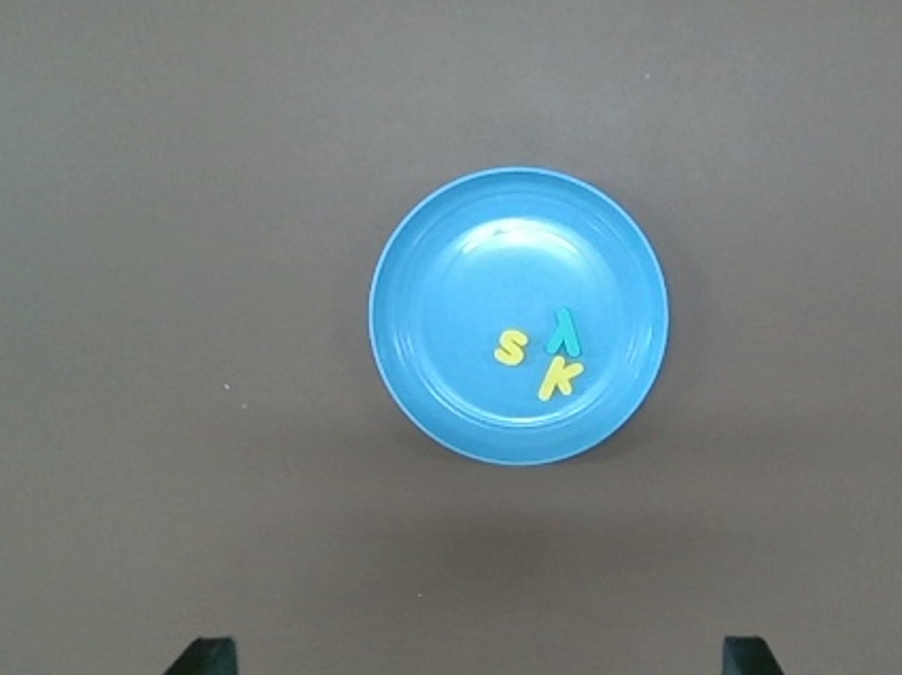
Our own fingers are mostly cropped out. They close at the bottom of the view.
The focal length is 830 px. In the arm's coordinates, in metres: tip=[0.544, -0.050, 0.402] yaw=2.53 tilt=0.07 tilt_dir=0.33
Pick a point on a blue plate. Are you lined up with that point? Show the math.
Blue plate: at (516, 304)
Where the gripper would land: (545, 350)
Offset right in the image ≈ -0.018 m
Offset up in the image ≈ 0.031 m
Image right, in the arm's axes = (cos(yaw), sin(yaw)) = (cos(2.53), sin(2.53)) = (-0.819, 0.574)
Image up, in the arm's axes = (-sin(yaw), cos(yaw)) = (-0.574, -0.819)
Move = offset right * image right + offset up * image up = -0.018 * (-0.819, 0.574) + 0.031 * (-0.574, -0.819) = (-0.003, -0.036) m
Target = tip + move = (0.544, -0.050) + (-0.003, -0.036) = (0.541, -0.086) m
Length of the move = sqrt((-0.003)^2 + (-0.036)^2) = 0.036 m
Lined up (within 0.02 m)? 0.036 >= 0.02, so no
